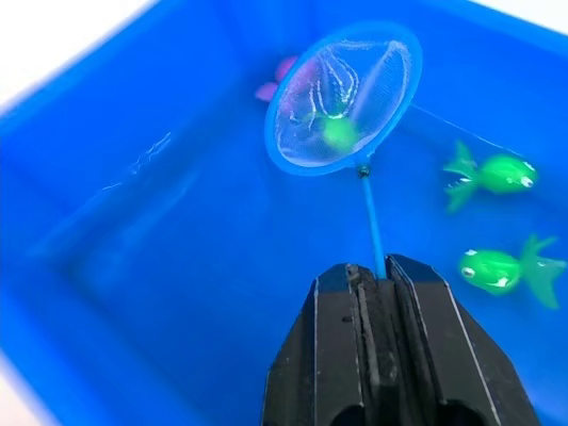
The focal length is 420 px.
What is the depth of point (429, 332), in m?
0.064
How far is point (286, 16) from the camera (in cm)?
21.5
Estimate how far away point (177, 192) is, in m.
0.217
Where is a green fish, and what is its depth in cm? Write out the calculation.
Position in the image: (491, 271)
Opposite edges: (464, 255), (559, 274)
Span in pixels = sqrt((559 - 464)^2 + (274 - 255)^2) = 97 px
Actual span: about 4.0 cm
Distance = focal length * actual span / span in pixels = 420 * 4.0 / 97 = 17.3 cm
